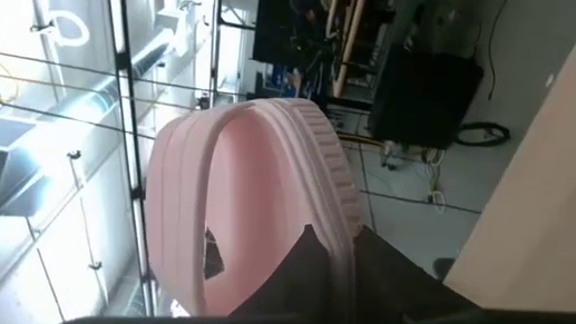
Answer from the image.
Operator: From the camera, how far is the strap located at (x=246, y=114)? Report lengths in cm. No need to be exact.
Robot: 14 cm
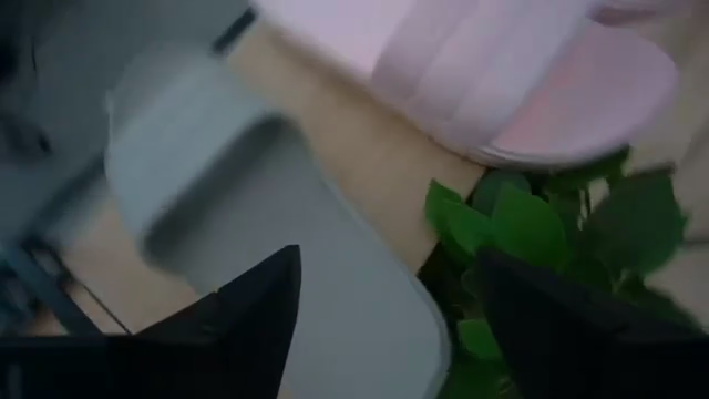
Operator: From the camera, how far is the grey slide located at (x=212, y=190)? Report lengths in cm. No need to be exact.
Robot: 20 cm
